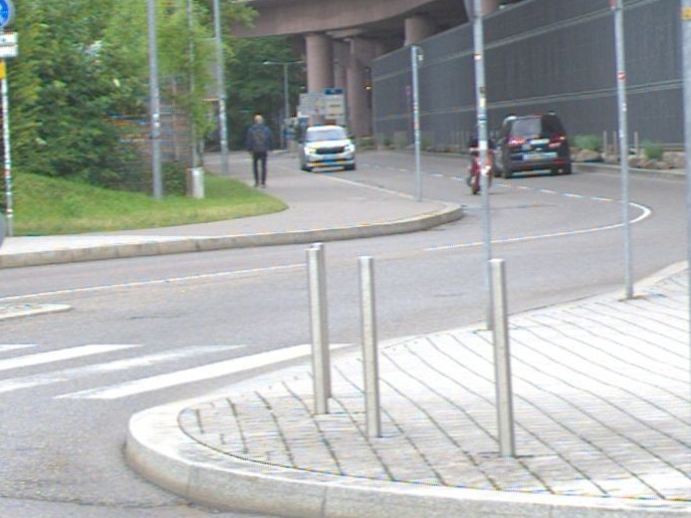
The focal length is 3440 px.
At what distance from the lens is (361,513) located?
1520 cm

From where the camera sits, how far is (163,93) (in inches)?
2697

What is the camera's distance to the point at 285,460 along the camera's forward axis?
54.9 ft

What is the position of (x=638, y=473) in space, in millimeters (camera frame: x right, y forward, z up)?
(1287, 15135, -938)

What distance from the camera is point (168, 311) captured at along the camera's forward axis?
32108 mm

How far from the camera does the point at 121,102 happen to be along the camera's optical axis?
221 feet

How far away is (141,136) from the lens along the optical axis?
222 ft

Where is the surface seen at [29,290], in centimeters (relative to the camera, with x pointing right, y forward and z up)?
(-330, 3629, -33)

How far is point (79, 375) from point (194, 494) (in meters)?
8.00

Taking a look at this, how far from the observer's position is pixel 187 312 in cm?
3200

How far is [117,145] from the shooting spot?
67134 millimetres

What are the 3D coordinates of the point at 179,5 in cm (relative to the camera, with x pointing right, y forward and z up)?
(-356, 7433, 542)

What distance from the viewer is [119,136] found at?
66.2m
